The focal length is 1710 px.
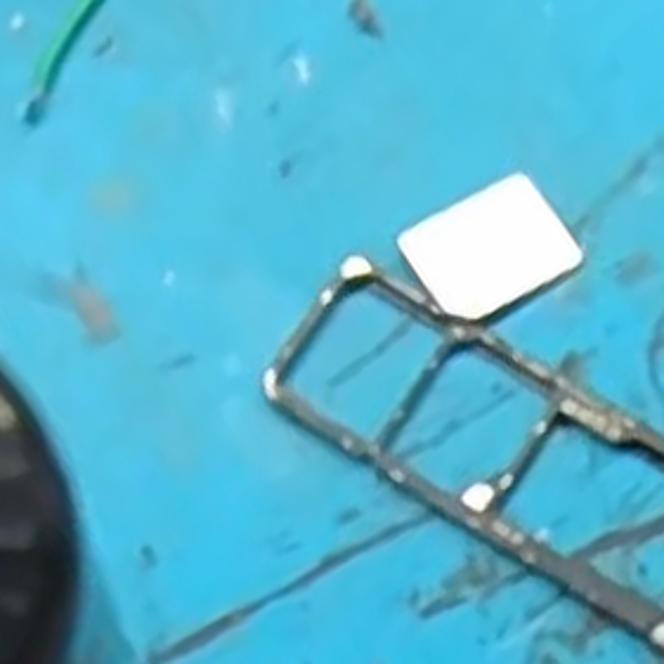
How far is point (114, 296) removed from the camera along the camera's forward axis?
0.137 m

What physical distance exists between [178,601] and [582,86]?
5.5 centimetres

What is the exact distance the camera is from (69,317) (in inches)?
5.37

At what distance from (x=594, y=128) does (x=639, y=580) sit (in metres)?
0.039

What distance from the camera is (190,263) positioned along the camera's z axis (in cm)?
13.8

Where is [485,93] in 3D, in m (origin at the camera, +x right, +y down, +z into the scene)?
(0.013, -0.020, 0.145)

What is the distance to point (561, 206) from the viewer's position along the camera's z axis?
0.465 ft

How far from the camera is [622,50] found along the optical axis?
0.483ft

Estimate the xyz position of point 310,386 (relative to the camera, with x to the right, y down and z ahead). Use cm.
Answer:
(-0.2, 0.4, 13.4)

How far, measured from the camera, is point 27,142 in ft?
0.462

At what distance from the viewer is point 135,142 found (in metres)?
0.141

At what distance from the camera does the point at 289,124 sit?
0.143 meters

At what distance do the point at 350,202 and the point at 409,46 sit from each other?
0.016 m

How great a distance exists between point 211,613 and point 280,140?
0.131 feet

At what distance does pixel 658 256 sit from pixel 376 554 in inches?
1.34

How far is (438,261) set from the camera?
13.8 centimetres

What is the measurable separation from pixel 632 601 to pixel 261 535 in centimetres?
2.8

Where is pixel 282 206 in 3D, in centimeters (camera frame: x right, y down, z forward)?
(-0.4, -1.0, 14.0)
